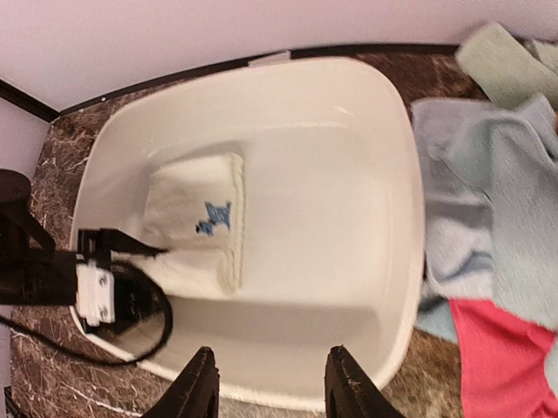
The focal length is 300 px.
Question: Relative to the gripper's current aim, how far over and up or down is the pink towel at pixel (504, 347)? A rough figure will do.
Answer: 20 cm to the right / 10 cm down

Question: Tell me which way, left or right, the TCP should go for the white towel at pixel (194, 206).
Answer: left

Question: Tell me how to nudge the arm so it's aiming right at the white basin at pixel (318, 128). A rough figure will do.
Answer: 5 cm to the right / 3 cm up

Question: What's the remaining forward stroke to the pink towel at pixel (504, 347)? A rough figure will do.
Answer: 5 cm

